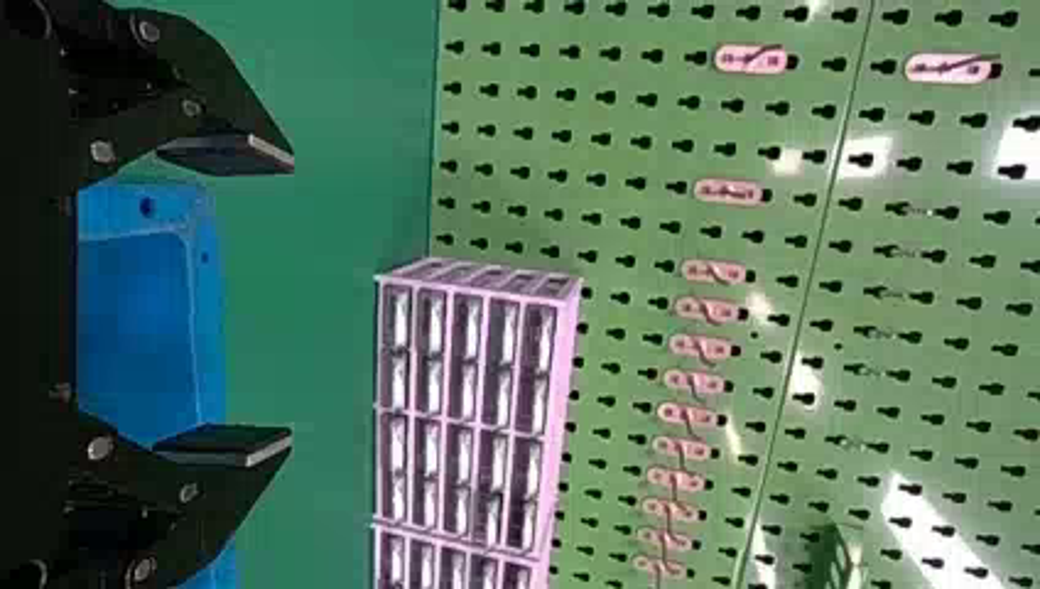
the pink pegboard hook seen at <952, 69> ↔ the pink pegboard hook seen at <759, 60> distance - 19.8 cm
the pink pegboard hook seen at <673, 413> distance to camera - 72.3 cm
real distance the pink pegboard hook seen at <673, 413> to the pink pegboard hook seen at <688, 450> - 5.7 cm
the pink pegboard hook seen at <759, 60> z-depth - 59.9 cm
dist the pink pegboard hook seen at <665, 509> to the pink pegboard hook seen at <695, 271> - 34.7 cm
